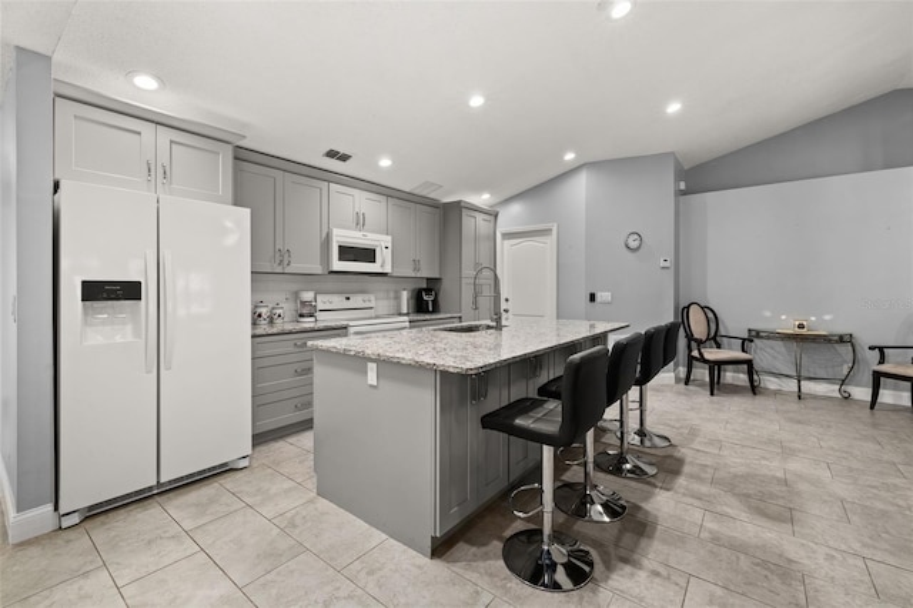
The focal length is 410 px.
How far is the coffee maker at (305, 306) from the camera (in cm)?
406.6
